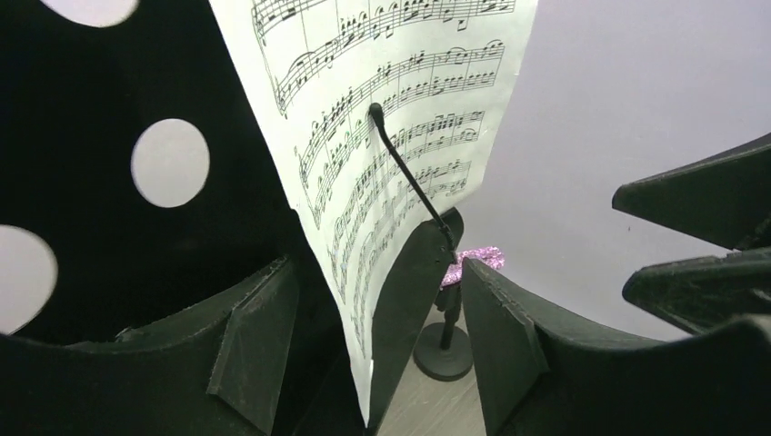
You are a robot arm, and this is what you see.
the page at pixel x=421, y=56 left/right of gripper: right
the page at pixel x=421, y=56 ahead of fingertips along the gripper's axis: 10.9 cm
